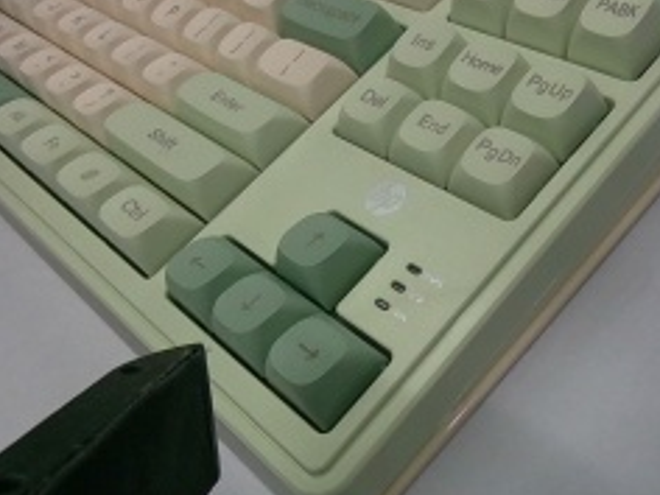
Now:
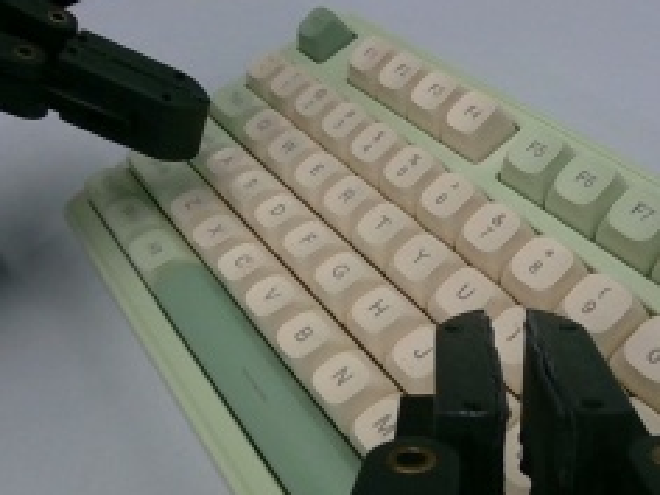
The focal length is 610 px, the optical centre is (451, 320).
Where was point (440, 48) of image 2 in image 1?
out of view
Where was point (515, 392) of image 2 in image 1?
[111, 15]
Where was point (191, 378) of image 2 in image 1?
out of view
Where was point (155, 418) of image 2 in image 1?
out of view
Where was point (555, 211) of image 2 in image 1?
out of view
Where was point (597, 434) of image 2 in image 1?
on the gripper
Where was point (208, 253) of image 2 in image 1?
out of view
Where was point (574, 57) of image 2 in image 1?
out of view
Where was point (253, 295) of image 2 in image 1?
out of view
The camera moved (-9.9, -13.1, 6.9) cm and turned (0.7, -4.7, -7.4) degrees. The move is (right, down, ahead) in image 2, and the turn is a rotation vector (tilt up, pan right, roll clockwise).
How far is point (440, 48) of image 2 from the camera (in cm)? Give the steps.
Same point in image 1: out of view, so can't triangulate
Estimated depth ≈ 28.5 cm
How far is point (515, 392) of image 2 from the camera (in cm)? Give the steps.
Same point in image 1: (111, 15)
Lens distortion: small
Corrected for the turn = (111, 15) rotated by (-0.7, 4.7, 7.4) degrees = (215, -1)
Parallax in y = -1 - 392 = -393 px
Pixels from centre = -1 - 320 = -321 px
Depth = (focal length * move down - pixels from centre * move ahead) / parallax = (610 * (-13.1) - (-321) * 6.9) / (-393) = (-7991 - (-2214.9)) / (-393) = -5776.1 / (-393) = 14.7 cm
